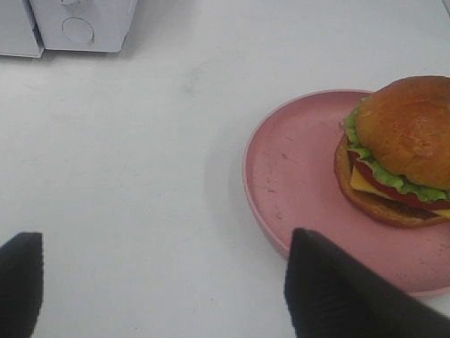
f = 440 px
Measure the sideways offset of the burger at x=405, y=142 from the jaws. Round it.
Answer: 18 cm right or so.
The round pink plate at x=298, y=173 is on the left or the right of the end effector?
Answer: For the round pink plate at x=298, y=173, it's right.
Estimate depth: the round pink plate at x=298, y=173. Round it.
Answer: Somewhere near 42 cm.
